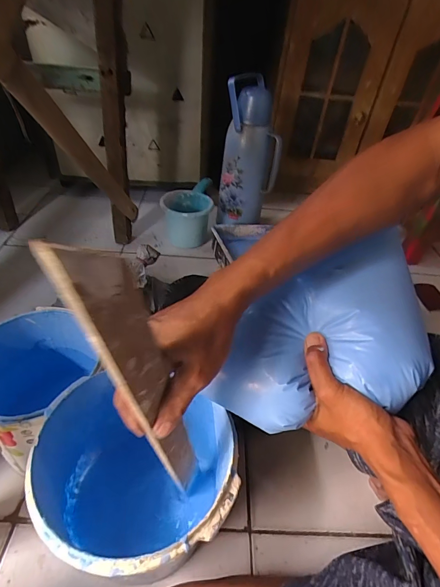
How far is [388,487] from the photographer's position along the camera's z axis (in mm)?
263

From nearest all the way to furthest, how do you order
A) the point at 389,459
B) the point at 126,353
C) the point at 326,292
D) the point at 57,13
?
the point at 126,353
the point at 389,459
the point at 326,292
the point at 57,13

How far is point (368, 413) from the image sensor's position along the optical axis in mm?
286

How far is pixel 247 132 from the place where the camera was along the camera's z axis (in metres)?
0.829

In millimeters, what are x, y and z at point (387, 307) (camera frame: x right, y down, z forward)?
(159, 14, 325)

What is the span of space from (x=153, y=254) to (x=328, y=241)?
419 millimetres

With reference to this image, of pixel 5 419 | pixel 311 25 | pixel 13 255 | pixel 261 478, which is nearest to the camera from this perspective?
pixel 5 419

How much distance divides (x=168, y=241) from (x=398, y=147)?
2.354 feet

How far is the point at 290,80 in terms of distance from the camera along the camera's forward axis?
1.068 metres

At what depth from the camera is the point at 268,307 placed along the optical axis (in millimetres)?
337

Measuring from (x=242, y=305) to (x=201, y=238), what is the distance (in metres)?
0.707

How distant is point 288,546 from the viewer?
18.51 inches

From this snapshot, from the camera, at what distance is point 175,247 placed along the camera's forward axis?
3.104 ft

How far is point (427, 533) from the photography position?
23.4 cm

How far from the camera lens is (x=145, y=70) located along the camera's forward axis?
79.7 centimetres

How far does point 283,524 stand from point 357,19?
46.82 inches

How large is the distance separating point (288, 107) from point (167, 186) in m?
0.489

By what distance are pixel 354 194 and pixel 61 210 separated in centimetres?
93.6

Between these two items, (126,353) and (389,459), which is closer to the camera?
(126,353)

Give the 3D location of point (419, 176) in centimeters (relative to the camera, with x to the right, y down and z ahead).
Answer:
(16.4, -9.6, 28.2)

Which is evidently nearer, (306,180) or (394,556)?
(394,556)

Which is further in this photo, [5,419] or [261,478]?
[261,478]

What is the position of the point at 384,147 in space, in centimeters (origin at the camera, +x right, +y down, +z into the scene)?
(14.0, -12.5, 29.3)
